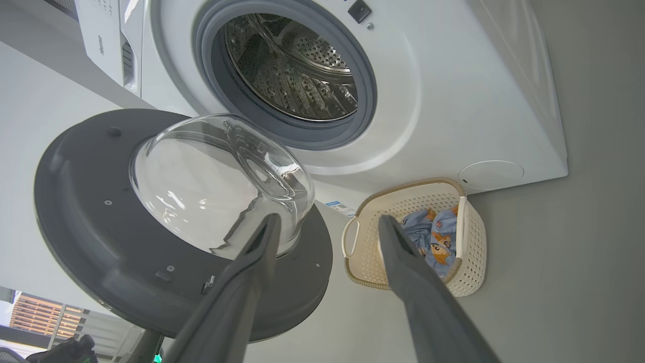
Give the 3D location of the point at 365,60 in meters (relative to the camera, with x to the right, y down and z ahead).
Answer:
(0.061, -0.170, 0.350)

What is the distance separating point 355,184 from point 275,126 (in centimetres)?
24.7

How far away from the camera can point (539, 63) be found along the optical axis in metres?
0.440

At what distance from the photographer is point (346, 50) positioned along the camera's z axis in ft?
1.113

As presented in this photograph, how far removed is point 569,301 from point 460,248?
17.4 cm

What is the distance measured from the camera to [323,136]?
0.544 meters

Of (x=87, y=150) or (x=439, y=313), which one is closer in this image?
(x=439, y=313)

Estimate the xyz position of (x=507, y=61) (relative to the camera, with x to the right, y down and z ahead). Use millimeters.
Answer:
(223, -145, 293)

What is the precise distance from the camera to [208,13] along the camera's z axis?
1.163ft

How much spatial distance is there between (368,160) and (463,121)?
0.216 m

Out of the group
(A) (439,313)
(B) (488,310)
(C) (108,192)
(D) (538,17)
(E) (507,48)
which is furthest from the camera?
(D) (538,17)

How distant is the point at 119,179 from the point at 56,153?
0.065 meters

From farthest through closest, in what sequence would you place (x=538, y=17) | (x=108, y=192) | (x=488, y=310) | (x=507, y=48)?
(x=538, y=17) > (x=488, y=310) > (x=507, y=48) > (x=108, y=192)

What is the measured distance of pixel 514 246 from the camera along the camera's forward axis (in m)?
0.444

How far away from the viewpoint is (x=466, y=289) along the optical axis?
1.376ft

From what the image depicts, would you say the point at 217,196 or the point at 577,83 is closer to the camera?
the point at 217,196

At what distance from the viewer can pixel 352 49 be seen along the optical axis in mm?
338

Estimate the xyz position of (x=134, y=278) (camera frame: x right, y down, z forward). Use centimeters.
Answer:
(-17.8, 9.1, 23.3)

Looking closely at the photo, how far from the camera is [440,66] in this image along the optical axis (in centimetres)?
30.6

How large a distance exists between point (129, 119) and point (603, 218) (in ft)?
2.378

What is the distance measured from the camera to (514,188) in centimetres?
49.3

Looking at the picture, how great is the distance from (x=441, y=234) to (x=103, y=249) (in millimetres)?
483

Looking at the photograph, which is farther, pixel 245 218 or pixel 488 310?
pixel 488 310
